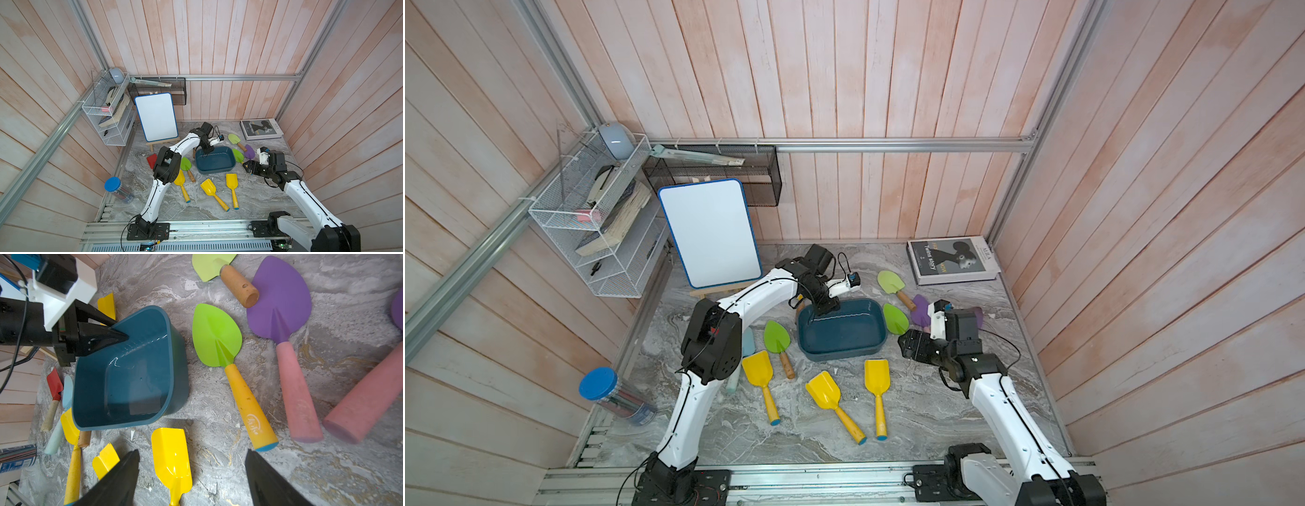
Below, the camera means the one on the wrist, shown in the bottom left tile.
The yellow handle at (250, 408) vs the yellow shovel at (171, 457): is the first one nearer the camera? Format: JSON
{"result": true}

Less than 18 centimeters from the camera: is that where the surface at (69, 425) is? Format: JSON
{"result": false}

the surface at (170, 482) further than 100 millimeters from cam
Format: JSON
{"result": true}

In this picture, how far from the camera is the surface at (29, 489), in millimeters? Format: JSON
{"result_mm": 451}

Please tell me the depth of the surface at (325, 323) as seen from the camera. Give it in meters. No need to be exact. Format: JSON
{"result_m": 0.17}

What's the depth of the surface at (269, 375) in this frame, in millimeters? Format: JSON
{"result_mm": 187}

